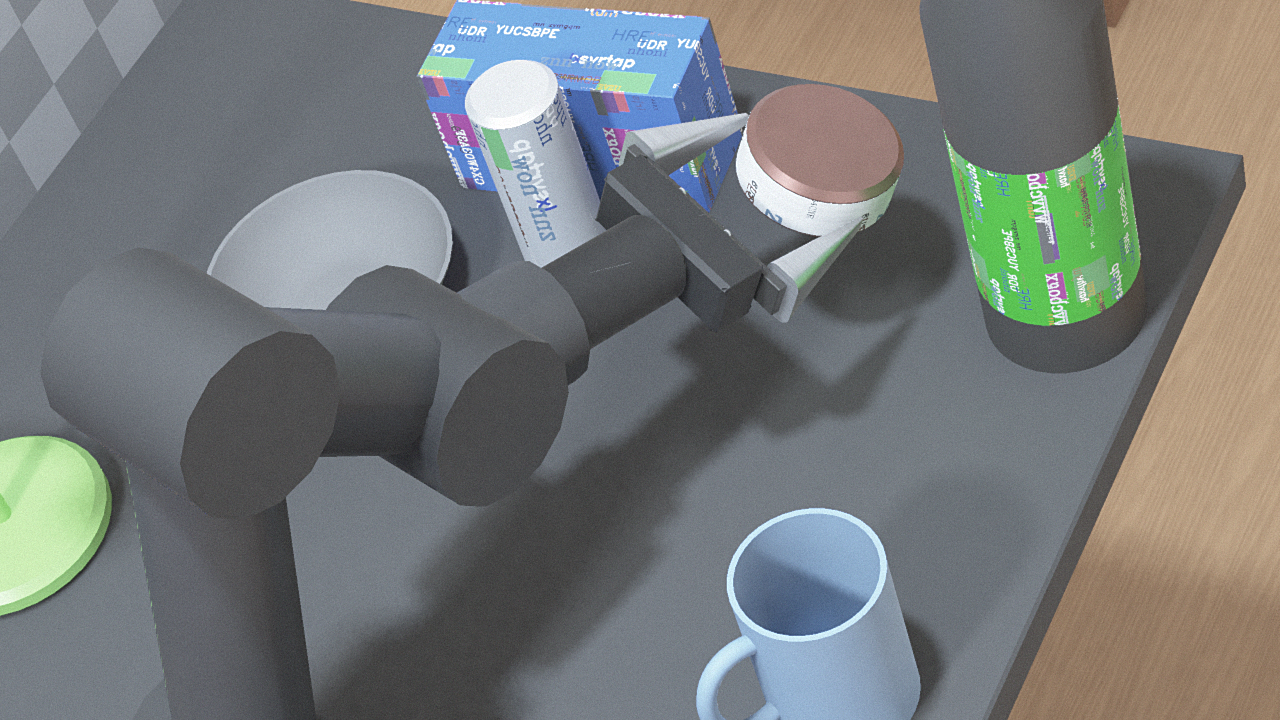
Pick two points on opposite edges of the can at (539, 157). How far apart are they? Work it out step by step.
Physical size ≈ 5.1 cm
Opposite edges: (492, 176), (578, 143)
Apparent size = sqrt((578 - 492)^2 + (176 - 143)^2) = 92 px
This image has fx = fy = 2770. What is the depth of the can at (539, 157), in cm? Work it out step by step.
Distance = focal length * physical size / apparent size = 2770 * 5.1 / 92 = 153.6 cm
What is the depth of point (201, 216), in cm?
171.7
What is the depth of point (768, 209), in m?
1.445
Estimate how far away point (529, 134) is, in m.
1.516
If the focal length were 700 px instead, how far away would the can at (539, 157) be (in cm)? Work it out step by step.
Distance = focal length * physical size / apparent size = 700 * 5.1 / 92 = 38.8 cm
